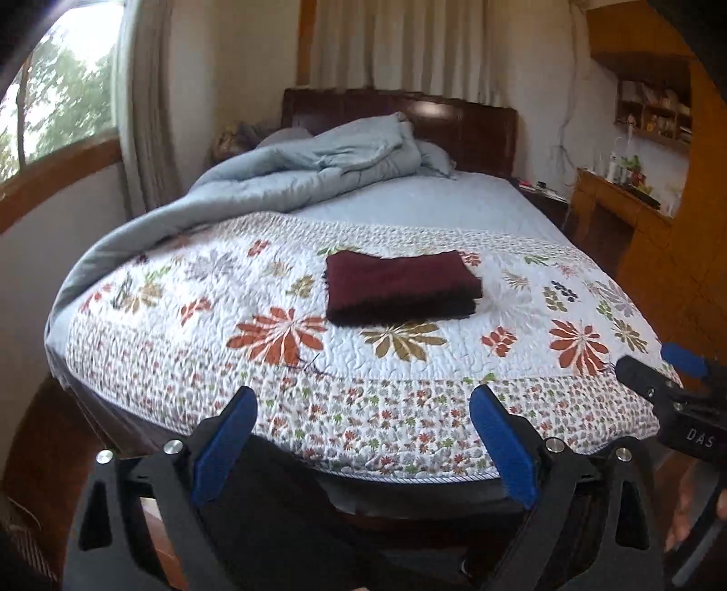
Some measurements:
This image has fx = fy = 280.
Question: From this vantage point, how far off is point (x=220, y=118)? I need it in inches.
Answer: Around 62.0 inches.

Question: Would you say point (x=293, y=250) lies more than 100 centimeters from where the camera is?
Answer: Nope.

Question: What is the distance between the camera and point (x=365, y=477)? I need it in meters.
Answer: Around 0.318 meters.

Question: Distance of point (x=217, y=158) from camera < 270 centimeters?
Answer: Yep.

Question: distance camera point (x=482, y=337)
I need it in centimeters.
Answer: Around 47.3 centimeters.

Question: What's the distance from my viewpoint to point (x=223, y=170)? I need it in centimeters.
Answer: Around 99.4 centimeters.

